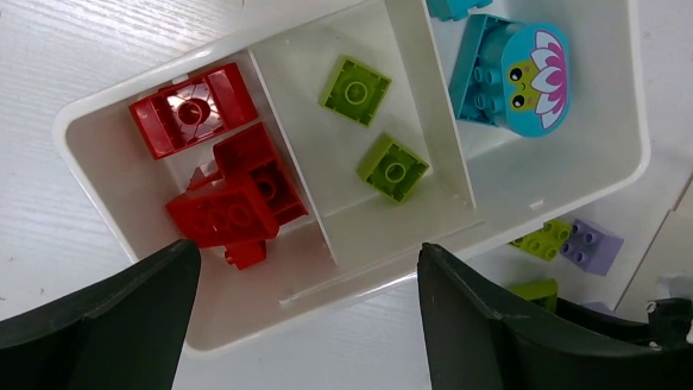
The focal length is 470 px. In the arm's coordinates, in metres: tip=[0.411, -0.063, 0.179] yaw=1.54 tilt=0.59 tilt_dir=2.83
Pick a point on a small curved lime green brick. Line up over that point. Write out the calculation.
Small curved lime green brick: at (356, 89)
Going straight down, the gripper lands at: (270, 166)
Offset right in the picture ≈ 0.053 m
Offset up in the picture ≈ 0.039 m
Picture right, in the arm's axes = (cos(yaw), sin(yaw)) = (cos(1.54), sin(1.54)) = (0.031, 1.000)
Picture up, in the arm's axes = (-sin(yaw), cos(yaw)) = (-1.000, 0.031)
Move = offset right * picture right + offset up * picture up = 0.053 * (0.031, 1.000) + 0.039 * (-1.000, 0.031) = (-0.037, 0.054) m
Goal = tip + move = (0.411, -0.063) + (-0.037, 0.054) = (0.374, -0.009) m
Distance to move = sqrt((-0.037)^2 + 0.054^2) = 0.065 m
Lined up to begin with (within 0.02 m)? 0.065 >= 0.02, so no
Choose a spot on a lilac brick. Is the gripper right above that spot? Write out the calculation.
Lilac brick: at (593, 249)
Going straight down, the gripper lands at: (270, 166)
Offset right in the picture ≈ 0.235 m
Offset up in the picture ≈ -0.076 m
Picture right, in the arm's axes = (cos(yaw), sin(yaw)) = (cos(1.54), sin(1.54)) = (0.031, 1.000)
Picture up, in the arm's axes = (-sin(yaw), cos(yaw)) = (-1.000, 0.031)
Move = offset right * picture right + offset up * picture up = 0.235 * (0.031, 1.000) + (-0.076) * (-1.000, 0.031) = (0.083, 0.233) m
Goal = tip + move = (0.411, -0.063) + (0.083, 0.233) = (0.494, 0.170) m
Distance to move = sqrt(0.083^2 + 0.233^2) = 0.247 m
Lined up (within 0.02 m)? 0.247 >= 0.02, so no
